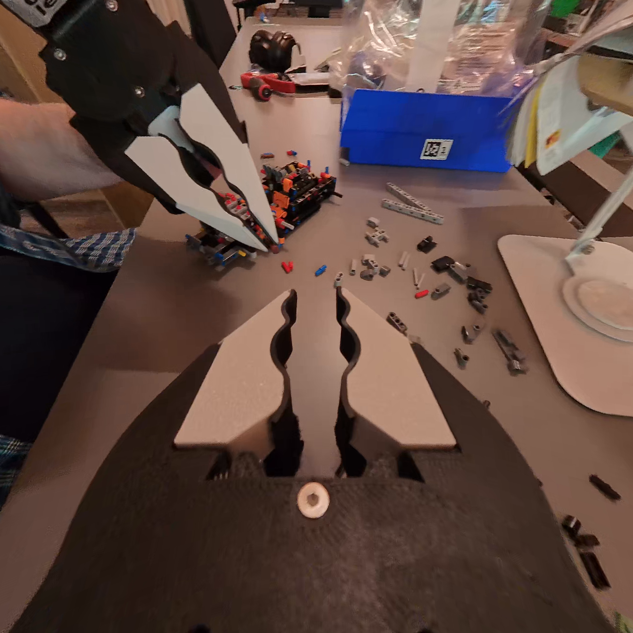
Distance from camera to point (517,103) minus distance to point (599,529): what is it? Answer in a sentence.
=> In this image, point (517,103) is behind point (599,529) by roughly 4.3 in.
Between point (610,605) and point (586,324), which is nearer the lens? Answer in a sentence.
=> Point (586,324) and point (610,605) differ in depth, and the closer of them is point (610,605).
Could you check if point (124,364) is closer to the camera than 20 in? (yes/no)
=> Yes.
